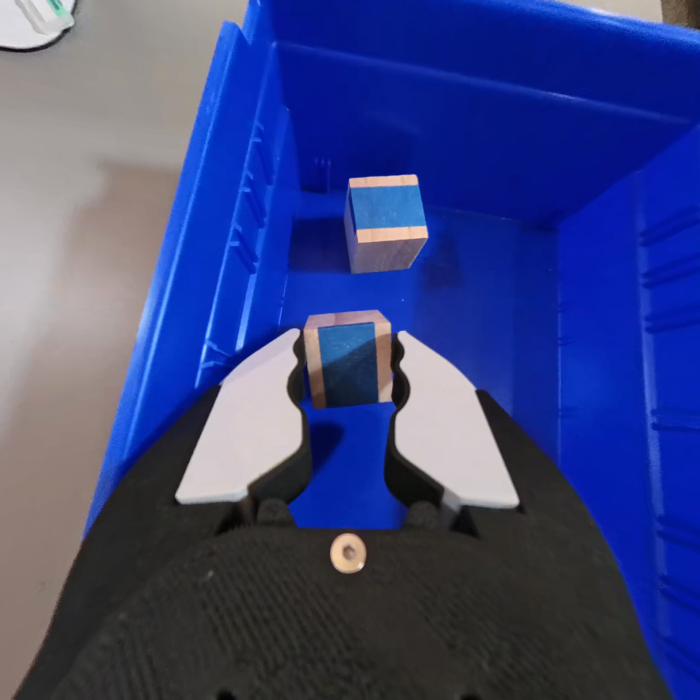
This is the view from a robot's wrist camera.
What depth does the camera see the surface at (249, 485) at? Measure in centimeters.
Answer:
about 6.4 cm
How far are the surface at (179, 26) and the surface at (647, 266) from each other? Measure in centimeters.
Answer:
about 34.6 cm
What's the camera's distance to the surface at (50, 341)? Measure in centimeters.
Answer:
about 17.2 cm
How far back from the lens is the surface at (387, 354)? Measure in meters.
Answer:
about 0.131 m
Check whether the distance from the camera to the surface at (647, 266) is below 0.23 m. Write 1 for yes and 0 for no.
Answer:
1
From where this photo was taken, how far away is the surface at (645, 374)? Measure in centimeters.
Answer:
about 14.4 cm
